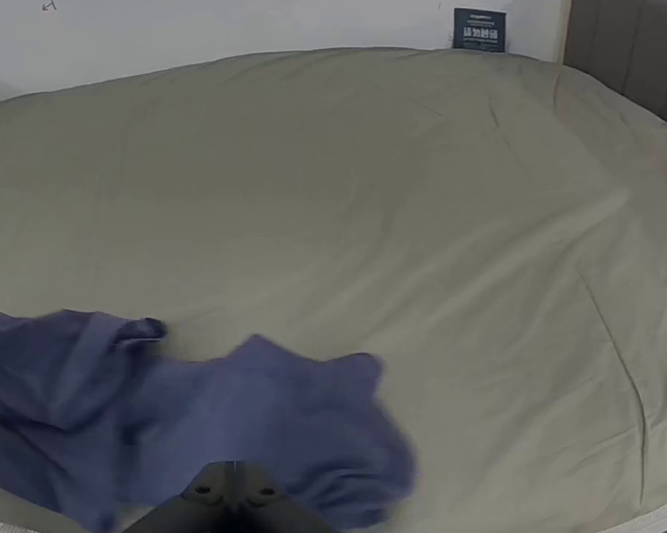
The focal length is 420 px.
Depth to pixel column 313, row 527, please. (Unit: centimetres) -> 7.2 cm
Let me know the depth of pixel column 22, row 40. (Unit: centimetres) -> 92.2 cm
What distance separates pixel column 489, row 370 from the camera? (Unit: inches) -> 14.1 in
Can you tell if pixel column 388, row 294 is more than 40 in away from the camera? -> No
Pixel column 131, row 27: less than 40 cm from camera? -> No
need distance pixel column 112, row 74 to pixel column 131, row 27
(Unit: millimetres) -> 166 mm
